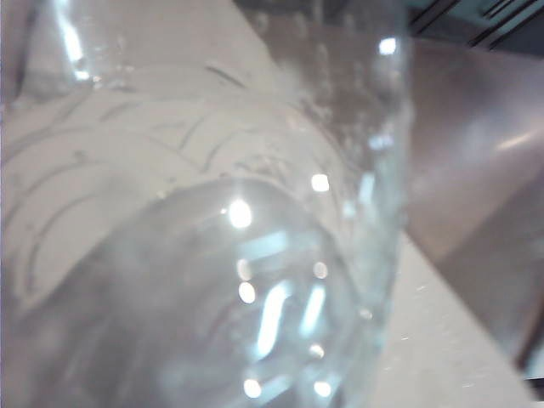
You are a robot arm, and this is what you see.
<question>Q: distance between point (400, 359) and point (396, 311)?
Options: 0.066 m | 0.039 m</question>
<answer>0.039 m</answer>
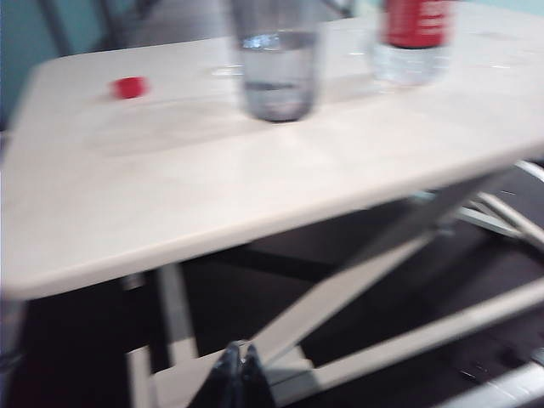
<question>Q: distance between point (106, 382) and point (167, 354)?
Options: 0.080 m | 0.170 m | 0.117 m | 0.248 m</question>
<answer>0.080 m</answer>
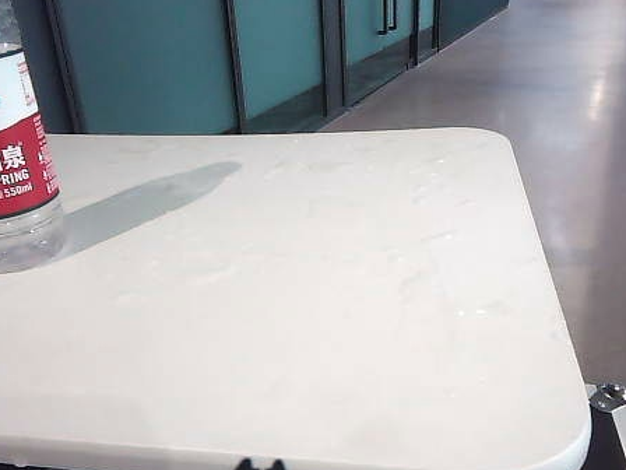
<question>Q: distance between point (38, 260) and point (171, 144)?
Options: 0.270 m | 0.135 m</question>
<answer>0.270 m</answer>
